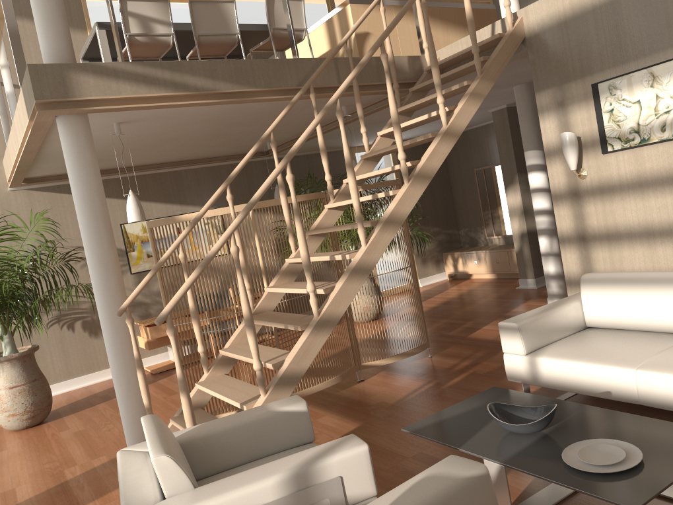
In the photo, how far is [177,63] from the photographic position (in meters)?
4.10

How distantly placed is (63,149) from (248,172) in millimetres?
4303

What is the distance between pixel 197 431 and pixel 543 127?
3.35 metres

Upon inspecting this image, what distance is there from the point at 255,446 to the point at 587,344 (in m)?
2.06

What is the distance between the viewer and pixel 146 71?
13.1 feet

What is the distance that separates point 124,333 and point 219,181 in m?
4.22

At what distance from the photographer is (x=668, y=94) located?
365 cm

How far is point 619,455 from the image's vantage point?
2.30 metres

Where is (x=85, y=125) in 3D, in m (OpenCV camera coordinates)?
(-1.67, -0.84, 3.90)

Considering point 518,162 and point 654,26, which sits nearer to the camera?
point 654,26

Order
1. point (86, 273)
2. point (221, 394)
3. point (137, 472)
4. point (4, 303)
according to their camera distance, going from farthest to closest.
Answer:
point (86, 273)
point (4, 303)
point (221, 394)
point (137, 472)

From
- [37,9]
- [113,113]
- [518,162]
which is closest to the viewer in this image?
[37,9]

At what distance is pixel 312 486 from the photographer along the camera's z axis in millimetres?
2107

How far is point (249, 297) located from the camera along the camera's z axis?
418cm

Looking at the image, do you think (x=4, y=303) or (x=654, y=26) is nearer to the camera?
(x=654, y=26)

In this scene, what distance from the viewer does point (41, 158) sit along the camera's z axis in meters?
5.58

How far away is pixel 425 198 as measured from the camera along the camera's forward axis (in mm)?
9786

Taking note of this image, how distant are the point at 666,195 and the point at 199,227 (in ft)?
18.2

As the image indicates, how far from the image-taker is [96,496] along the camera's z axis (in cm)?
365

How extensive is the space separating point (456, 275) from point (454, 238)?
698 millimetres

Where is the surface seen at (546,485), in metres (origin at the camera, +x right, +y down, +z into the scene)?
(0.99, 1.10, 2.77)

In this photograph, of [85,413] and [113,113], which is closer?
[113,113]

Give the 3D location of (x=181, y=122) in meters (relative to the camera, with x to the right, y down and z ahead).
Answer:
(-1.36, -1.14, 5.14)
